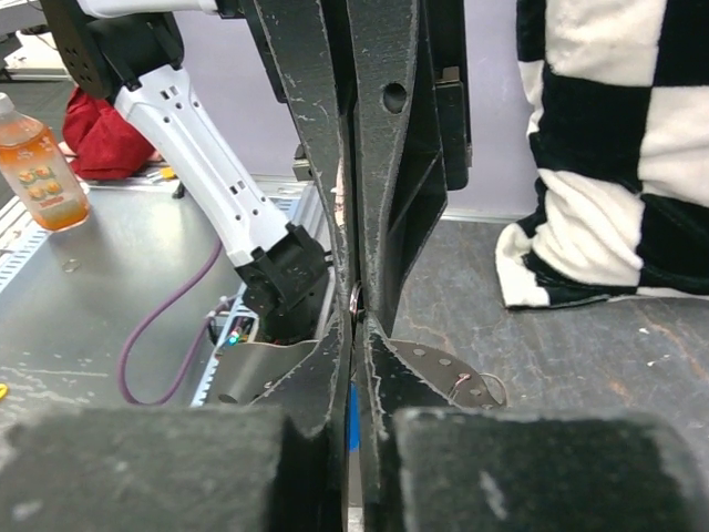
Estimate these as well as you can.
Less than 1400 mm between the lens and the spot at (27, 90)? no
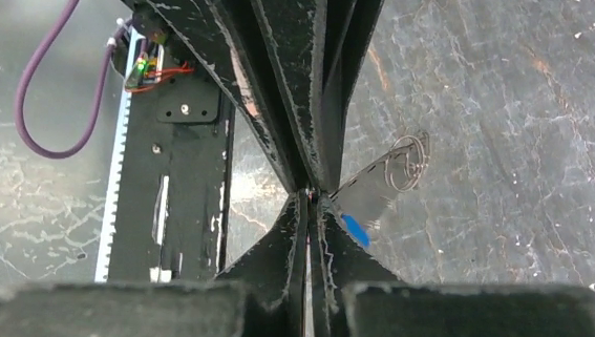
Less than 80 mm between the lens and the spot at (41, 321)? yes
